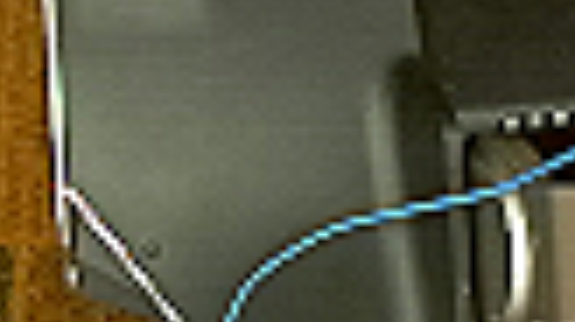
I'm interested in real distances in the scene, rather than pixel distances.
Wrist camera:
Next, the distance between pixel [508, 220] and pixel [24, 115]. A rough figure will do. approx. 51 cm
Depth reading at pixel [543, 150]? A rough figure will do. approx. 33 cm
Estimate depth: pixel [157, 3]. A rough figure will do. approx. 40 cm
Pixel [396, 3] and pixel [508, 220]: which of them is farther from the lens? pixel [396, 3]
Give me the depth of pixel [340, 255]. A rough figure will do. approx. 38 cm
I need the depth offset of pixel [24, 115] relative to pixel [234, 129], please. A rough figure will do. approx. 28 cm
